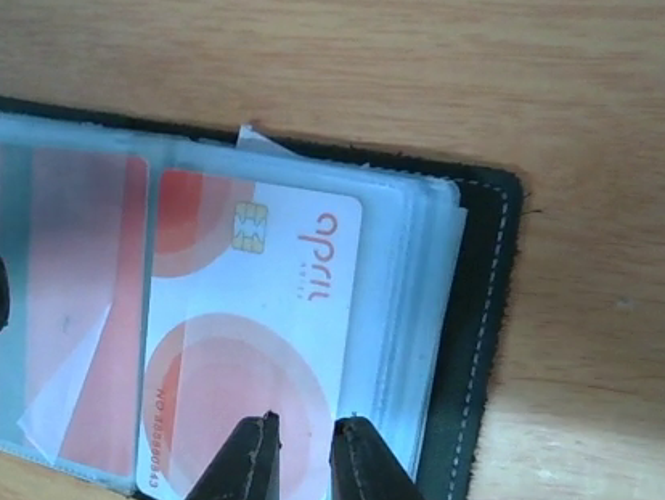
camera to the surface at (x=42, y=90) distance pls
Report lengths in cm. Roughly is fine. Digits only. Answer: 17
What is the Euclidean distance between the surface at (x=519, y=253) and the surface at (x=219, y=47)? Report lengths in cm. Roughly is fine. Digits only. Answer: 9
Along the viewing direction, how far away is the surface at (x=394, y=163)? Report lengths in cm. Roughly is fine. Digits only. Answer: 14
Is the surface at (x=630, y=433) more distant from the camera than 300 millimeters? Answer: no
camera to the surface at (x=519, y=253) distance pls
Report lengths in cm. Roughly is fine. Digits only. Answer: 14
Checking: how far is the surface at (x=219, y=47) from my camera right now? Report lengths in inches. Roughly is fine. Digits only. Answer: 6
